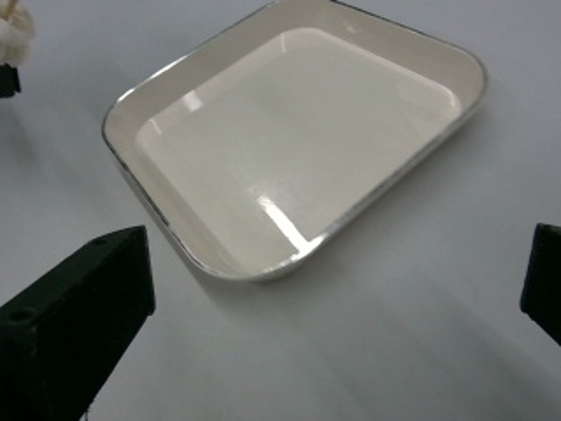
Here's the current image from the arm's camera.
How far does pixel (x=449, y=299) lie from the point of view of this shot? approx. 12.6 centimetres
From where this photo was taken, how far away is pixel (x=241, y=292)? approx. 14.7 centimetres
What depth does the camera see pixel (x=200, y=235) at? approx. 16.5 centimetres
please estimate depth for pixel (x=411, y=376) approx. 11.6 centimetres
If I'm looking through this camera, how far away is pixel (x=477, y=158)? approx. 15.5 centimetres
